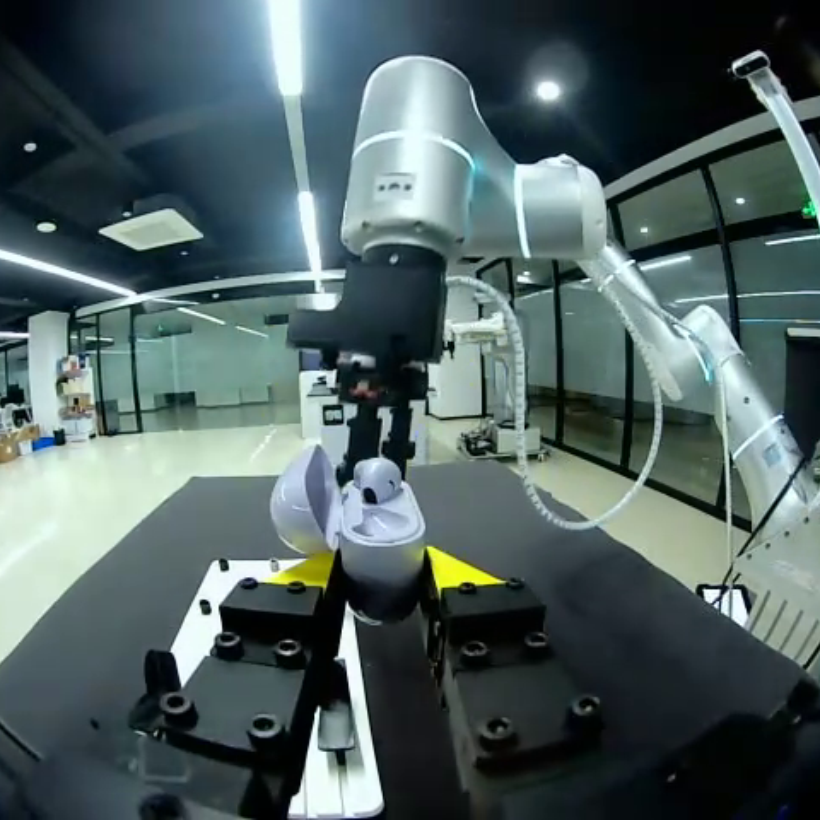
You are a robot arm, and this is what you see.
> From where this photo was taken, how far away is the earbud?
Approx. 11.3 cm
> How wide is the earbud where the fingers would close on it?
Approx. 1.5 cm
